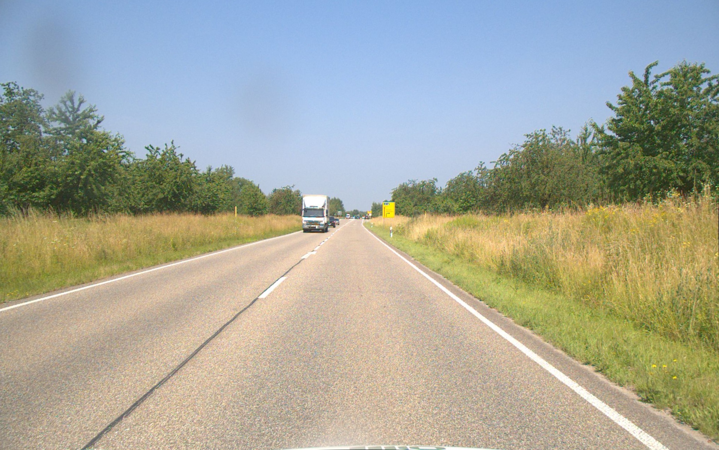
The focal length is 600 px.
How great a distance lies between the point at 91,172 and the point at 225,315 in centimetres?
3212

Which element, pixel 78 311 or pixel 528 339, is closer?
pixel 528 339

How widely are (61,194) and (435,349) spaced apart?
36.2 meters

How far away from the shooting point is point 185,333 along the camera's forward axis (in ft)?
26.3

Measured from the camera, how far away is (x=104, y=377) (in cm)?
587

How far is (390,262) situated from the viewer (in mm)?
21431

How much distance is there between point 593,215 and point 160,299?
39.5 ft

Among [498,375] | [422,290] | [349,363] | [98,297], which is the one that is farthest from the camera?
[422,290]

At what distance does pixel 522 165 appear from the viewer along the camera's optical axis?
3826cm

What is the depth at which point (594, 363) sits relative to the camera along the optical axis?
6.66 meters

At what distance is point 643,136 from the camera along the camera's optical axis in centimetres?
2807

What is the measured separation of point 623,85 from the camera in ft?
95.4

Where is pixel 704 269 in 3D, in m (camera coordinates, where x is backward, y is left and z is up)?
(-9.86, -5.53, -0.74)

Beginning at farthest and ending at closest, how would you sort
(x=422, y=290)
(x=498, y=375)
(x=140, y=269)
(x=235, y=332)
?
(x=140, y=269)
(x=422, y=290)
(x=235, y=332)
(x=498, y=375)

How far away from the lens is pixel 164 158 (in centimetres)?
6201

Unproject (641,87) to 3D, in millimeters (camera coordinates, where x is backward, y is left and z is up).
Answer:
(-29556, -13503, 6218)

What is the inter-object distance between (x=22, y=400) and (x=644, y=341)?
22.0 ft

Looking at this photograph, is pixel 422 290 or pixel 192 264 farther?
pixel 192 264

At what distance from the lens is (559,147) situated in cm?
4878

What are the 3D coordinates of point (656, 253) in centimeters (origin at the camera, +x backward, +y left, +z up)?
(-1134, -546, -57)

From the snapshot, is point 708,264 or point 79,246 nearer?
point 708,264

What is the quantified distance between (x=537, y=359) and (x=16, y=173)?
3832cm

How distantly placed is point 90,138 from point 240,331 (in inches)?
1336
